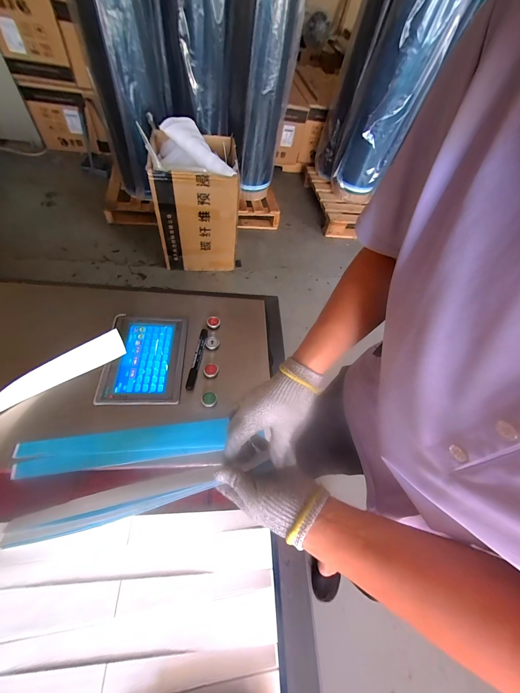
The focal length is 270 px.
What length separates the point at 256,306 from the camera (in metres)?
0.657

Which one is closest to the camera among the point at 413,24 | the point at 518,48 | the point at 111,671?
the point at 518,48

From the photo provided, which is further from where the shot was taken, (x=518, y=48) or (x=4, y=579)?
(x=4, y=579)

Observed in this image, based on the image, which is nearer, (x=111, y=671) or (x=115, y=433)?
(x=111, y=671)

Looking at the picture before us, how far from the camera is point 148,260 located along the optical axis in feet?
6.479

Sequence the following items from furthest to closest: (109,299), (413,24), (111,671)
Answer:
(413,24) > (109,299) > (111,671)

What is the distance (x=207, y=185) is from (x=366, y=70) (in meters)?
1.683

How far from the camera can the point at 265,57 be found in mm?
1479

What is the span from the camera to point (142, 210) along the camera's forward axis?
197.2 centimetres

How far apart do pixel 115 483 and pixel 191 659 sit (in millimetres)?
237

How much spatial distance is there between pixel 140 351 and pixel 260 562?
1.365 feet

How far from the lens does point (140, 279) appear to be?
169.2cm

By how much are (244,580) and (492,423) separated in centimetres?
38.0

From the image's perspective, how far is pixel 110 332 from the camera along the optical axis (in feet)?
1.653

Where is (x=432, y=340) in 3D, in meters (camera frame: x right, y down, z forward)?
(0.124, -0.004, 0.191)

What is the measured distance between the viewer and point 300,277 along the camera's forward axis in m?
1.824

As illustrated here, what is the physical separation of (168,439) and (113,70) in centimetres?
203.9

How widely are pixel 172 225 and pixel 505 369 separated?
1599mm

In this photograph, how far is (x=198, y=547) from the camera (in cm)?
38.6

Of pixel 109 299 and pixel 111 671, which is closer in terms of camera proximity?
pixel 111 671

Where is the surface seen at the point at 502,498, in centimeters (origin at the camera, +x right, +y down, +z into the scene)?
(15.1, 9.5, 16.5)

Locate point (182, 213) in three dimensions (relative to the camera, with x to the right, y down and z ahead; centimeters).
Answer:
(-41.5, -71.0, 141.5)

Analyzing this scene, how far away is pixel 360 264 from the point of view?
1.088ft
